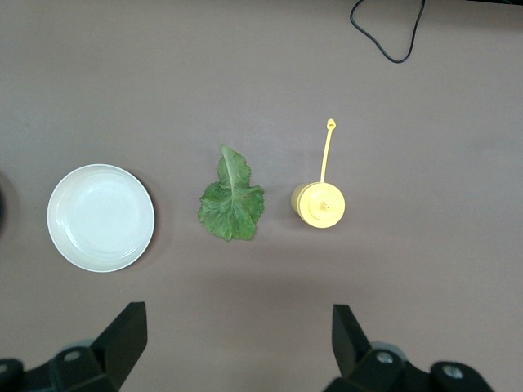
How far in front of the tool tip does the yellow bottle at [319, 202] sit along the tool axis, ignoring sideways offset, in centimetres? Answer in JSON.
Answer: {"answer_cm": 26}
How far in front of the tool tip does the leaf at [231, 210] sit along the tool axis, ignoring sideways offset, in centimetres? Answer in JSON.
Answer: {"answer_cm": 42}
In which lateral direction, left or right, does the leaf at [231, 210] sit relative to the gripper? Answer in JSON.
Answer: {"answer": "left"}
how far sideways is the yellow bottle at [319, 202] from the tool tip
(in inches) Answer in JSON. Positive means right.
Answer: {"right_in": 3}
